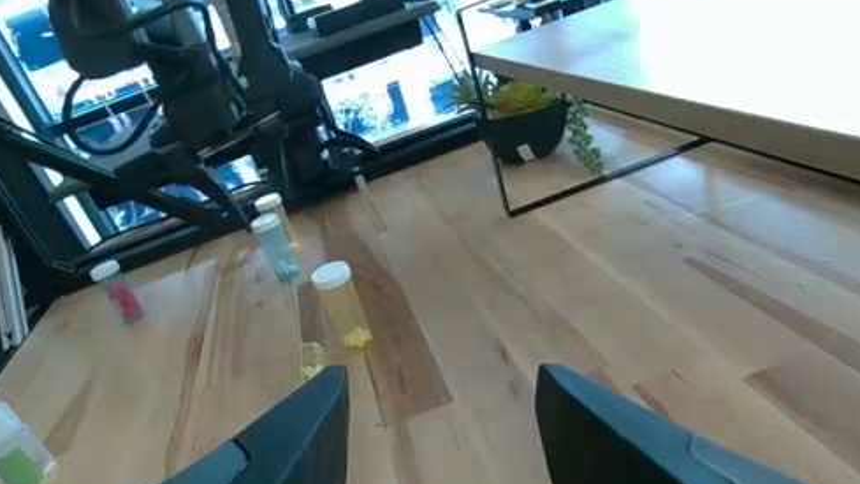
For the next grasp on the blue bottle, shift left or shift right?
Left
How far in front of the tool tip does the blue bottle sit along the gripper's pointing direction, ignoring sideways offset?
41.5 cm
